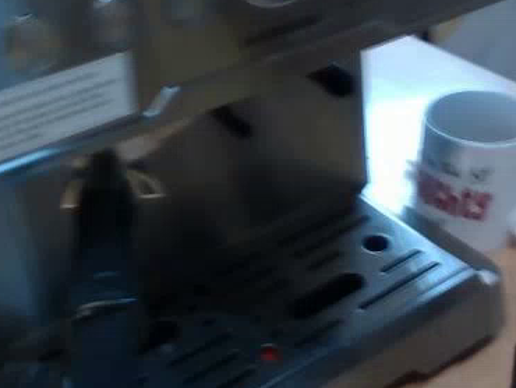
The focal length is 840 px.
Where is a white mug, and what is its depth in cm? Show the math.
Location: (480, 154)
Edges: (497, 247), (504, 93)
Size in the image = sqrt((504 - 497)**2 + (247 - 93)**2) = 154 px
Actual size ~ 11.0 cm
Depth = focal length * actual size / size in the image = 840 * 11.0 / 154 = 60.0 cm
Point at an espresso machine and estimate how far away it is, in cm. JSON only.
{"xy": [99, 134], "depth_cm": 30.3}
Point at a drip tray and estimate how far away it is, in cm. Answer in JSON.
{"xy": [347, 304], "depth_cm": 48.5}
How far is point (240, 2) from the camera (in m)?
0.316
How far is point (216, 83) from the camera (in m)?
0.326
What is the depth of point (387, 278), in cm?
50.2
